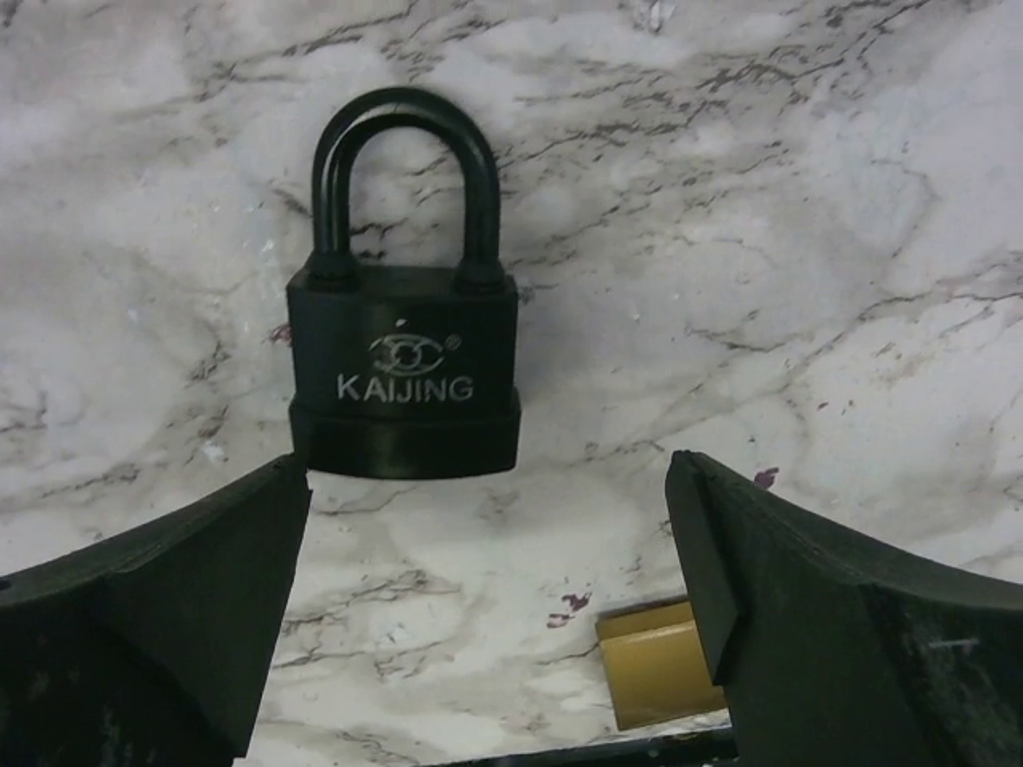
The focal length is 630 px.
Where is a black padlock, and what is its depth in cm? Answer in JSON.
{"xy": [403, 350], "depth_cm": 14.0}
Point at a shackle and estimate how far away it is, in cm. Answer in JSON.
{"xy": [424, 111], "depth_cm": 13.6}
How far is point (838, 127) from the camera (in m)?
0.150
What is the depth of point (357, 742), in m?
0.258
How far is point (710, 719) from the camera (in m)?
0.269
